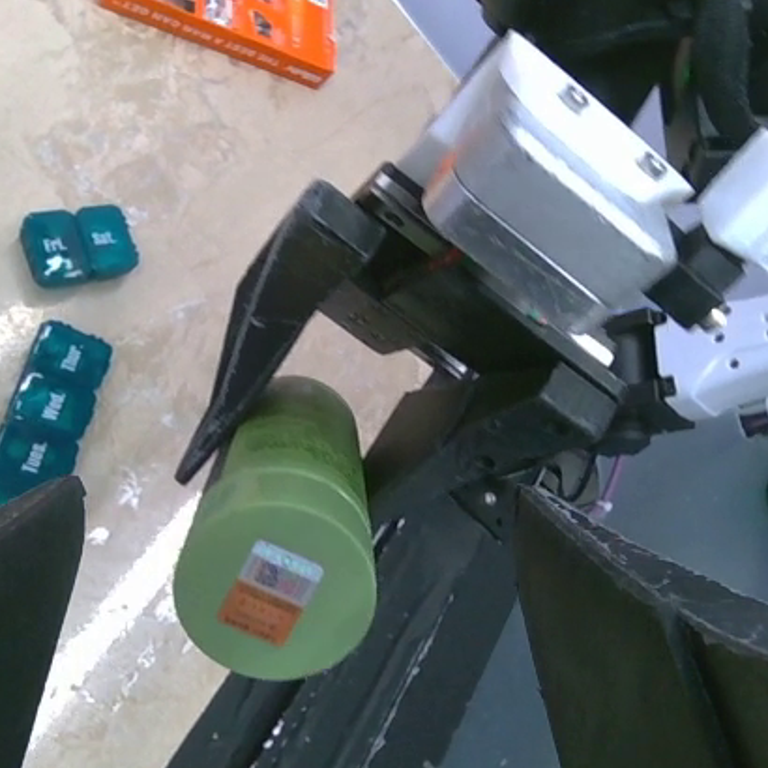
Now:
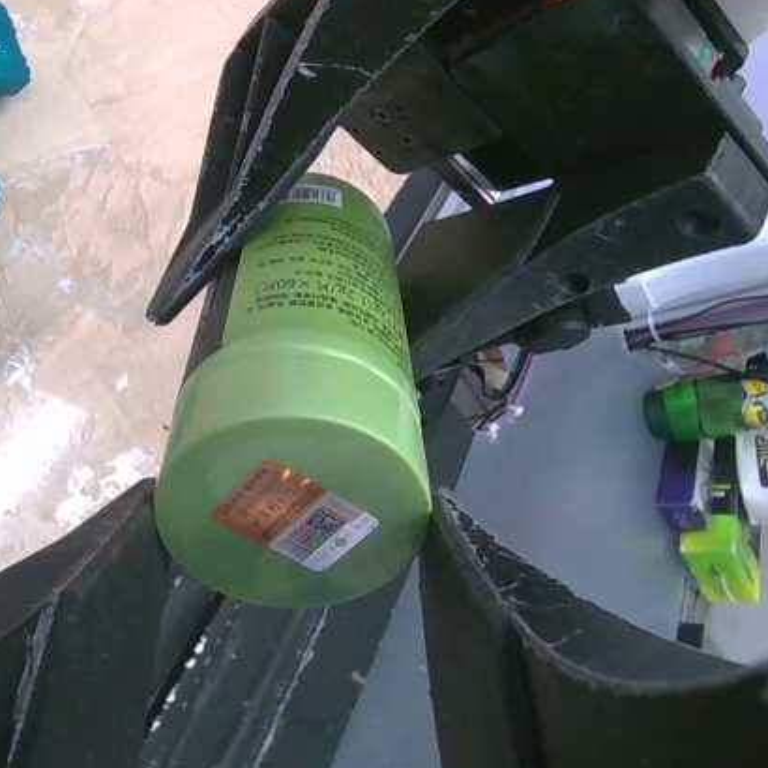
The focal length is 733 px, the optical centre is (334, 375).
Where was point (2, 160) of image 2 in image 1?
[119, 323]
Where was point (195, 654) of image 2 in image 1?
[273, 736]
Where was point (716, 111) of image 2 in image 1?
[549, 347]
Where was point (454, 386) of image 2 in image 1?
[535, 486]
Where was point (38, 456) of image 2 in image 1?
[142, 562]
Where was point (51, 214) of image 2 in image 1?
[157, 363]
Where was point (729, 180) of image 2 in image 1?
[563, 399]
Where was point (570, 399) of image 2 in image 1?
[673, 491]
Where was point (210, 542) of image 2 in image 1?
moved
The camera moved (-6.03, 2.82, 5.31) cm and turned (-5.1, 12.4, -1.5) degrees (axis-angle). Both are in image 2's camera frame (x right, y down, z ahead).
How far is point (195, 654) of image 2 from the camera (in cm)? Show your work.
Same point in image 1: (273, 736)
Lens distortion: small
Without the rotation = (273, 736) rotated by (5.1, -12.4, 1.5) degrees = (105, 668)
Disparity in x = 105 - 195 = -90 px
Pixels from centre = 105 - 334 = -229 px
Depth = (focal length · move right - pixels from centre · move ahead) / disparity = (733 · (-6.03) - (-229) · 5.31) / (-90) = (-4419.99 - (-1215.99)) / (-90) = -3204 / (-90) = 35.6 cm
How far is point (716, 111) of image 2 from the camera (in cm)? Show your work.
Same point in image 1: (549, 347)
Lens distortion: small
Without the rotation = (549, 347) rotated by (5.1, -12.4, 1.5) degrees = (387, 287)
Disparity in x = 387 - 716 = -329 px
Pixels from centre = 387 - 334 = 53 px
Depth = (focal length · move right - pixels from centre · move ahead) / disparity = (733 · (-6.03) - 53 · 5.31) / (-329) = (-4419.99 - 281.43) / (-329) = -4701.42 / (-329) = 14.3 cm
